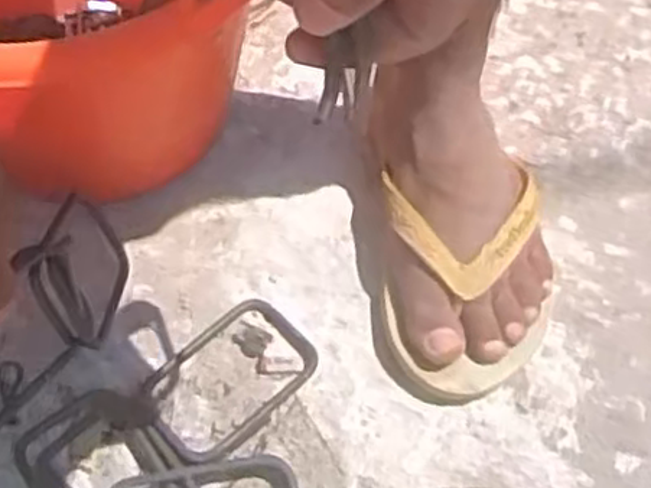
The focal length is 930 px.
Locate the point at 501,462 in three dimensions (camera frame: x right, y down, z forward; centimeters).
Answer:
(9.5, 11.9, 53.4)

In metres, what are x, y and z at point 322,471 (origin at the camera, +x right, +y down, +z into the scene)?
(-0.003, 0.125, 0.529)

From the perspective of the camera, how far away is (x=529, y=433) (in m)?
0.545

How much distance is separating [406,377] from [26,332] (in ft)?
0.757

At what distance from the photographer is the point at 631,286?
1.957 ft

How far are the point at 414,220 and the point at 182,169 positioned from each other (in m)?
0.166

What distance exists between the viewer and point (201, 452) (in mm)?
531

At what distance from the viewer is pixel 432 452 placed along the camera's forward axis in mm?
536

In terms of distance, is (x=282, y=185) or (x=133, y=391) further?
(x=282, y=185)

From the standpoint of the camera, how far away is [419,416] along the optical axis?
0.546 meters

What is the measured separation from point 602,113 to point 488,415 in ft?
0.812

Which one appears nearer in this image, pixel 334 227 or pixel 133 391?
pixel 133 391

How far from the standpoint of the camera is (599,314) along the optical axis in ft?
1.924

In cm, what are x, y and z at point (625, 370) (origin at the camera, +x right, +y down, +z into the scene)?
(17.2, 7.2, 56.8)

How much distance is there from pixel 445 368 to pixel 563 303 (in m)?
0.098

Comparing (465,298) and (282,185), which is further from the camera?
(282,185)

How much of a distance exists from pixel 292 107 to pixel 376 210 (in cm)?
10.8

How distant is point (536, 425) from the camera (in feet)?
1.796

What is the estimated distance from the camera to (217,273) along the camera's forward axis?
1.933ft

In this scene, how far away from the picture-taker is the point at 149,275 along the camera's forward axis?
1.921 feet

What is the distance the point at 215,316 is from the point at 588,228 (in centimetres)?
24.6
